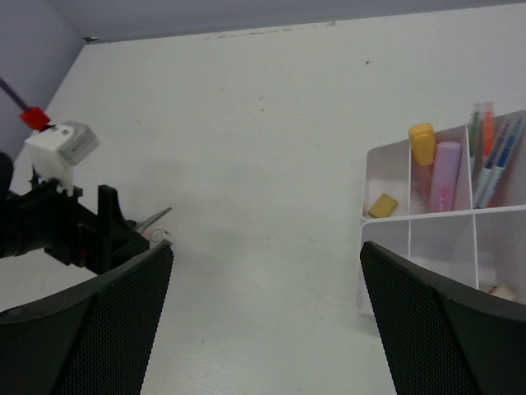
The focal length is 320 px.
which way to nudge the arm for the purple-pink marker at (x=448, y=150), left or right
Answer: right
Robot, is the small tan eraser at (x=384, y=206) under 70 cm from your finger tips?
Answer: Yep.
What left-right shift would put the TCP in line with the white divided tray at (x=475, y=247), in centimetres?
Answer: right 17.3
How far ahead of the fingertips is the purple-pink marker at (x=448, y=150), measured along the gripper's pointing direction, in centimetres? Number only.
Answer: 16.9
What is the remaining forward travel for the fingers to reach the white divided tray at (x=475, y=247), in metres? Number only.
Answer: 0.060
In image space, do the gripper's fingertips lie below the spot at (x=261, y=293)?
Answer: Nope.
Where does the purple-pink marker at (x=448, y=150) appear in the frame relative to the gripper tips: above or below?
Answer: Above.
